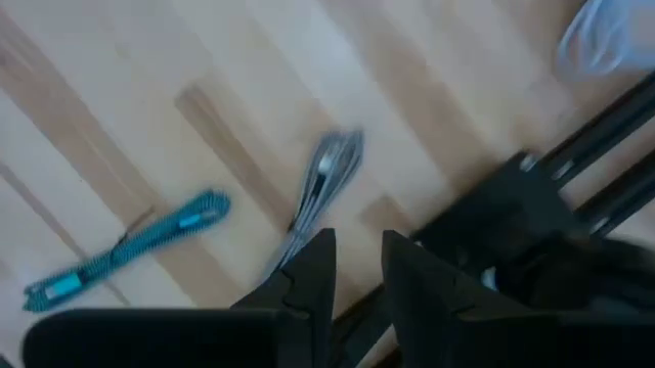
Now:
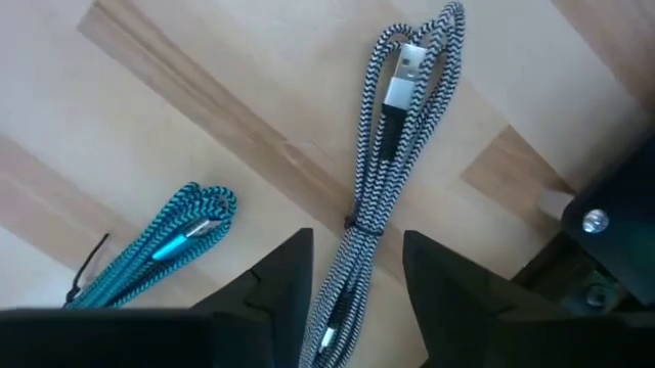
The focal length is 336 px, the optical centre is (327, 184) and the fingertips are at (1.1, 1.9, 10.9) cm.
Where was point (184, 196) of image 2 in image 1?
[205, 194]
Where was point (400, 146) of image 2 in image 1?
[322, 191]
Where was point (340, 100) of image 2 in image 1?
[296, 162]
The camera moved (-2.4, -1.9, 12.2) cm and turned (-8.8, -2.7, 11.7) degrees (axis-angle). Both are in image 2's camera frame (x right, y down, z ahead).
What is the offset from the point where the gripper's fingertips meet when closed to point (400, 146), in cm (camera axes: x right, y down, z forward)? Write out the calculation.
In image 1: (322, 191)
Lens distortion: small
Corrected for the turn = (322, 191) rotated by (8.8, 2.7, -11.7) degrees = (334, 139)
Shift in x = 334 - 400 = -66 px
Pixels from centre = 334 - 327 = 7 px
Depth = (focal length * move right - pixels from centre * move ahead) / shift = (336 * (-2.4) - 7 * 12.2) / (-66) = (-806.4 - 85.4) / (-66) = -891.8 / (-66) = 13.5 cm
Right of the camera = (x - centre x) * depth / focal length = (400 - 327) * 13.5 / 336 = 2.9 cm
Down from the camera = (y - centre y) * depth / focal length = (146 - 184) * 13.5 / 336 = -1.5 cm
Offset = (right, down, depth) - fingertips = (2.9, -1.5, 13.5) - (1.1, 1.9, 10.9) = (1.8, -3.4, 2.6) cm
Between the fingers? no
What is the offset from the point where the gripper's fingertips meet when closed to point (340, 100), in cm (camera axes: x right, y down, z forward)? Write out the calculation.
In image 1: (296, 162)
Lens distortion: small
Corrected for the turn = (296, 162) rotated by (8.8, 2.7, -11.7) degrees = (302, 115)
Shift in x = 302 - 340 = -38 px
Pixels from centre = 302 - 327 = -25 px
Depth = (focal length * move right - pixels from centre * move ahead) / shift = (336 * (-2.4) - (-25) * 12.2) / (-38) = (-806.4 - (-305)) / (-38) = -501.4 / (-38) = 13.2 cm
Right of the camera = (x - centre x) * depth / focal length = (340 - 327) * 13.2 / 336 = 0.5 cm
Down from the camera = (y - centre y) * depth / focal length = (100 - 184) * 13.2 / 336 = -3.3 cm
Offset = (right, down, depth) - fingertips = (0.5, -3.3, 13.2) - (1.1, 1.9, 10.9) = (-0.6, -5.2, 2.3) cm
Between the fingers? no
